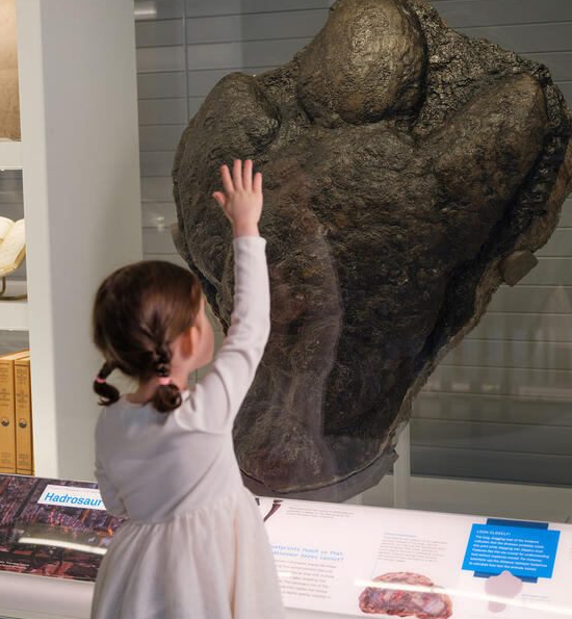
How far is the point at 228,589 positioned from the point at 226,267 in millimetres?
813

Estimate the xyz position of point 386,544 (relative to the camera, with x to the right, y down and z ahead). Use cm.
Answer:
(20, 47, 157)

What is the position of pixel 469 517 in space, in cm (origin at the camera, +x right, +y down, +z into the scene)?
(38, 43, 162)

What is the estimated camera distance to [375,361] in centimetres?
170

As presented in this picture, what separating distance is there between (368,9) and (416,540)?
1.06m

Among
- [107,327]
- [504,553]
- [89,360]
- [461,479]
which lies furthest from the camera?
[89,360]

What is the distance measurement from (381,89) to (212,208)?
0.44 m

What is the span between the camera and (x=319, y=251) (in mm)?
1621

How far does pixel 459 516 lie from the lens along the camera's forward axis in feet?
5.37

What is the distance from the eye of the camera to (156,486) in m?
1.07

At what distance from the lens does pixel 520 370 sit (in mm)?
1725

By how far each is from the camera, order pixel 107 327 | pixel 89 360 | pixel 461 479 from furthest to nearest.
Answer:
1. pixel 89 360
2. pixel 461 479
3. pixel 107 327

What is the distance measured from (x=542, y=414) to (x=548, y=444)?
68 millimetres

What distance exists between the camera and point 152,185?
1957 millimetres

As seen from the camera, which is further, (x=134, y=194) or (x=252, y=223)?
(x=134, y=194)

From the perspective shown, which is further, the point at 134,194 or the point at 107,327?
the point at 134,194

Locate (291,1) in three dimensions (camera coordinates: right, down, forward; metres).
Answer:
(0.01, -0.68, 1.74)

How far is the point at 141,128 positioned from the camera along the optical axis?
200 centimetres

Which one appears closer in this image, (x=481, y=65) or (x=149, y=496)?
(x=149, y=496)

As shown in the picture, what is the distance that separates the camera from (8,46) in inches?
81.4

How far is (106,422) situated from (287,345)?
672 mm

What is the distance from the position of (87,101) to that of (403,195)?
0.99 metres

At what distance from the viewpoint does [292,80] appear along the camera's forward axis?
1700 millimetres
